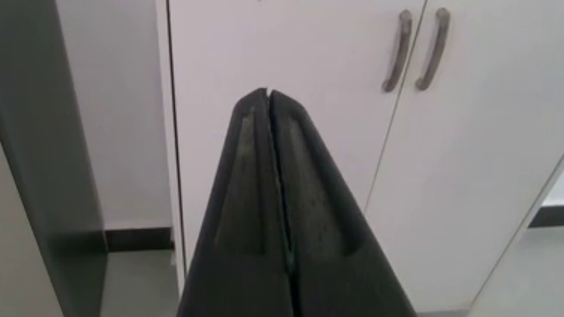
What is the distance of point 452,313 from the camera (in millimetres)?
783

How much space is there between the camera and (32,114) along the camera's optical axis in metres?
0.502

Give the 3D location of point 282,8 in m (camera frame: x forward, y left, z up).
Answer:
(0.397, 0.001, 0.124)

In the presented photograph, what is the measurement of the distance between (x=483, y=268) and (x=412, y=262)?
0.349 ft

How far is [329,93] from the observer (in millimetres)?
463

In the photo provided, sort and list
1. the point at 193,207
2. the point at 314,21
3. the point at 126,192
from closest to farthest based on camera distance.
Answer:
the point at 314,21, the point at 193,207, the point at 126,192

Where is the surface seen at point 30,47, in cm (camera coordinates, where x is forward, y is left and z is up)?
(49.5, 27.3, 12.0)

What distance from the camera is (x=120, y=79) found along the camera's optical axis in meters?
0.671

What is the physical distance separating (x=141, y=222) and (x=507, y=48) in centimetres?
65.1

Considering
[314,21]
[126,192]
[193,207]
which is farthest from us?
[126,192]

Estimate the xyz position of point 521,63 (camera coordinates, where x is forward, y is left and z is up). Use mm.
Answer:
(486, -225, 91)

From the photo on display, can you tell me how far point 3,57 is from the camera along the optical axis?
428 mm

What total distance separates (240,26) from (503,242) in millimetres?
476

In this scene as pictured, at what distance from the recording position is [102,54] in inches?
25.22

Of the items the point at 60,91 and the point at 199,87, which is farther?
the point at 60,91

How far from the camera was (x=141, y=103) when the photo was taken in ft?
2.307

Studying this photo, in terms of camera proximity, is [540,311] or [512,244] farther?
[540,311]

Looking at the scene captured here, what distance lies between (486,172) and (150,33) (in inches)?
17.75

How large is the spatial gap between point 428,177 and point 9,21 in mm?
473

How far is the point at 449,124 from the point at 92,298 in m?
0.595

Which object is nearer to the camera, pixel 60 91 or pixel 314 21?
pixel 314 21

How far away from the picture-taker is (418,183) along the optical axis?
57.8 centimetres

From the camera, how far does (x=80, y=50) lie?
0.632 meters
